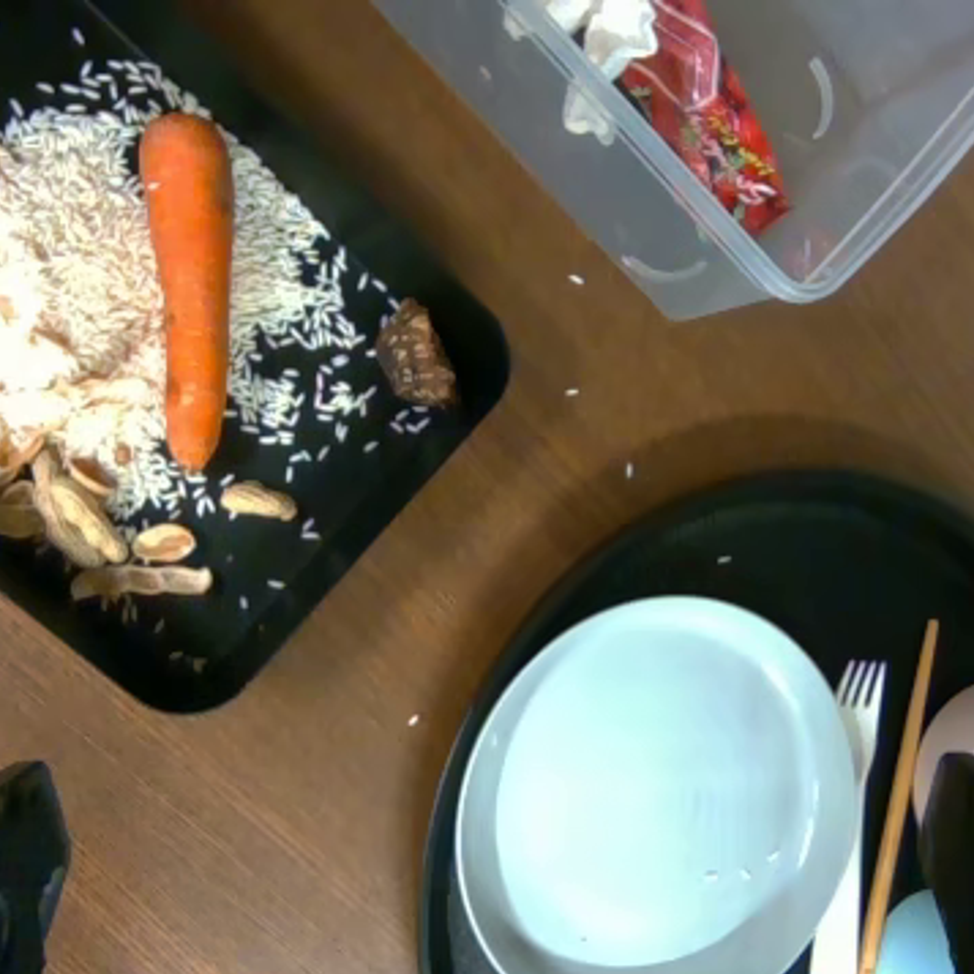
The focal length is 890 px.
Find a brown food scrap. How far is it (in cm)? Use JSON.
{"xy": [410, 353], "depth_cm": 34.2}
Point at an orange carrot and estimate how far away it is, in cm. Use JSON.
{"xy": [186, 167], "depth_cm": 31.3}
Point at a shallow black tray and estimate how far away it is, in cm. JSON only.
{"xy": [830, 549], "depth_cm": 42.1}
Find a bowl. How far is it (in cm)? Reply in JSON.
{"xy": [658, 787], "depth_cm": 39.2}
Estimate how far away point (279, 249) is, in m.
0.348
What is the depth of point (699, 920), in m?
0.398
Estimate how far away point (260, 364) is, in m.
0.347
